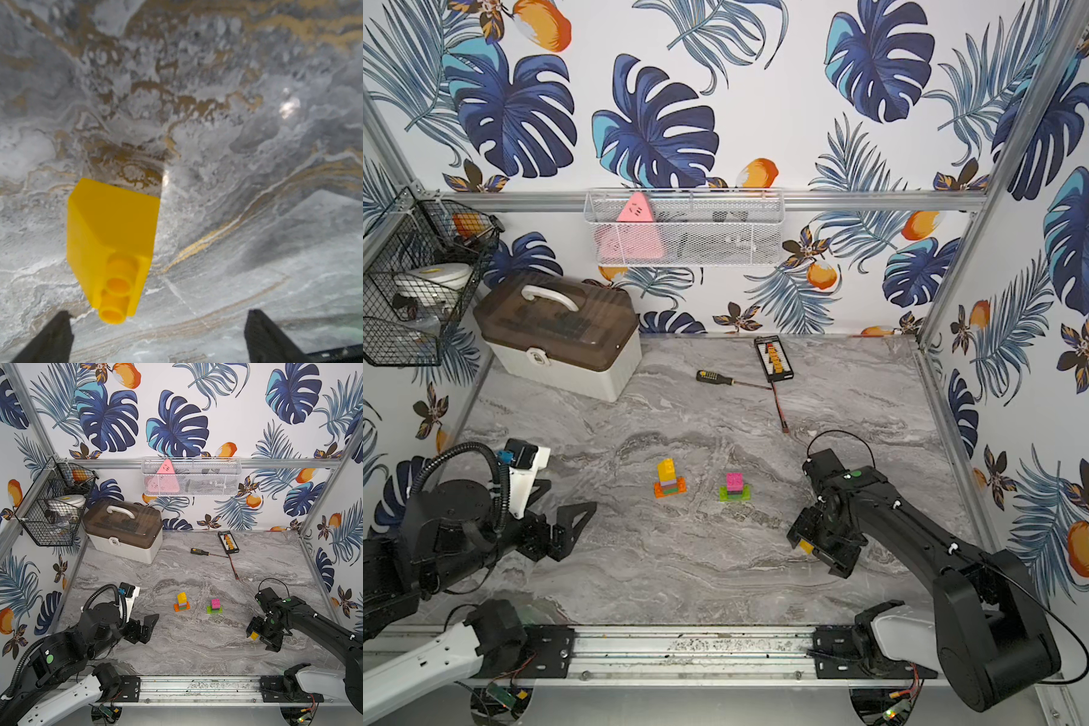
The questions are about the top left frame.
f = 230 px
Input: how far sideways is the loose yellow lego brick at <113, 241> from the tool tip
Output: 15 mm to the left
